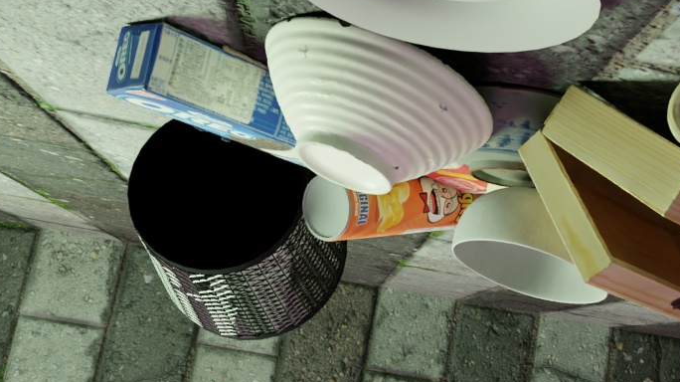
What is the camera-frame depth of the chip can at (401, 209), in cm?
91.1
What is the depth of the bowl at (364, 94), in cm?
65.4
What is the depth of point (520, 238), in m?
0.720
